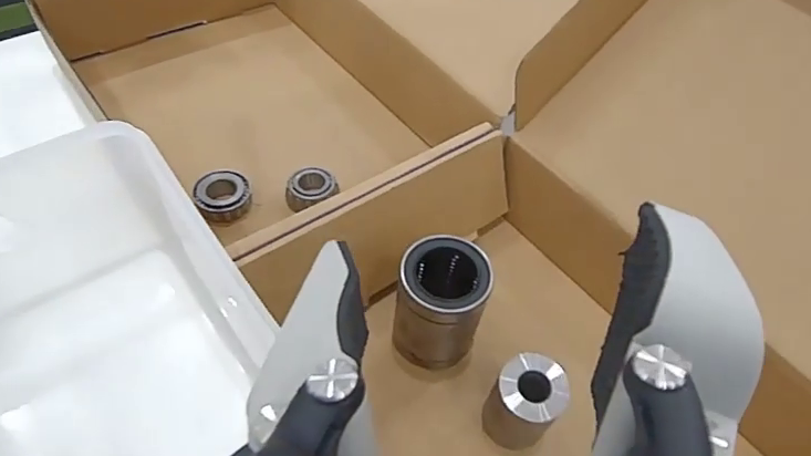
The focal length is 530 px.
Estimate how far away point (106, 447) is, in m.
0.270
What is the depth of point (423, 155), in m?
0.335
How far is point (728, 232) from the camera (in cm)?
30.2
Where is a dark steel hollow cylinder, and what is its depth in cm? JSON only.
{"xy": [443, 306], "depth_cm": 26.8}
